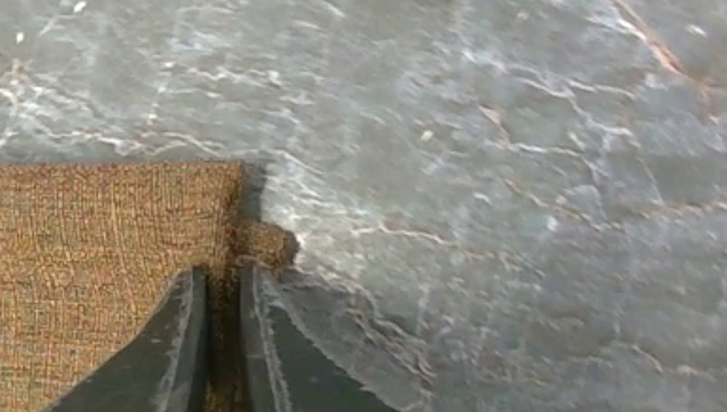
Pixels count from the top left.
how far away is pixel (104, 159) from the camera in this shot around 16.2cm
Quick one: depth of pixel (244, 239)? around 15.2cm
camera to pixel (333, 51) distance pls around 15.4cm
